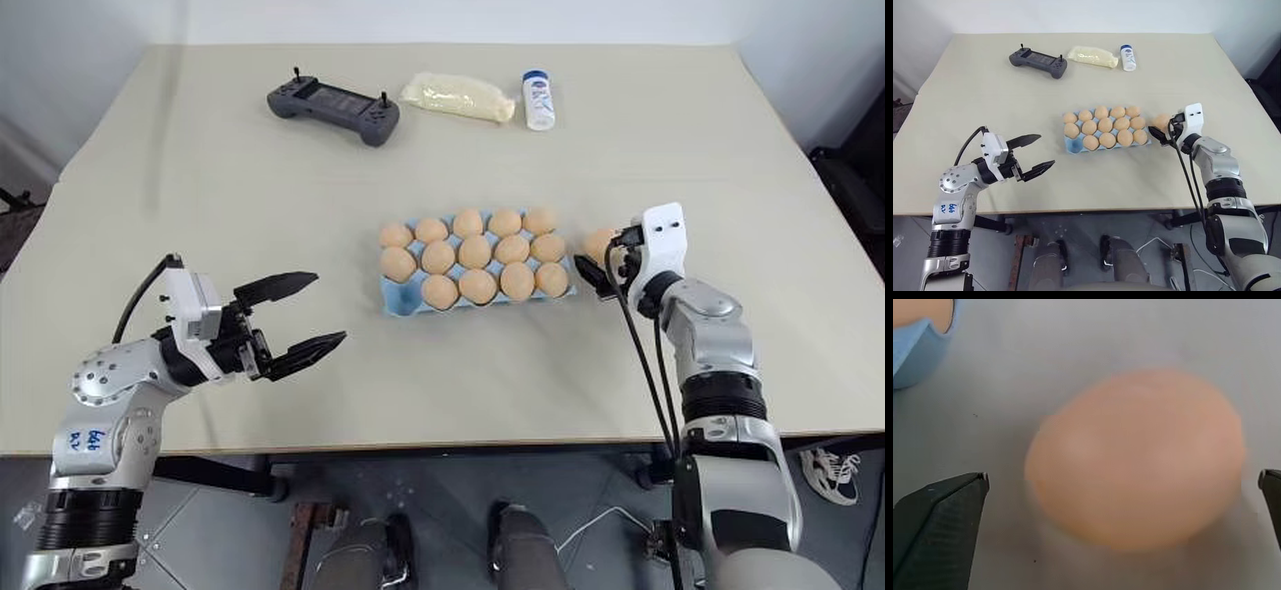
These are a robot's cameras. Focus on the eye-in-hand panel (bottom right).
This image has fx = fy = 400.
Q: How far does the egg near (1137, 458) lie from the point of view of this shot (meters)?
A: around 0.081 m
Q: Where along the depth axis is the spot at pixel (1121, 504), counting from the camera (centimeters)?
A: around 8.3 cm
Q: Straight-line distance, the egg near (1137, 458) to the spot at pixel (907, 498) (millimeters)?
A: around 45 mm
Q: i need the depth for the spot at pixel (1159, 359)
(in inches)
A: around 5.8 in
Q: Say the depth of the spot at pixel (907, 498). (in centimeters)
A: around 7.7 cm
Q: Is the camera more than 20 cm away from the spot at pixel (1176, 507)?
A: no
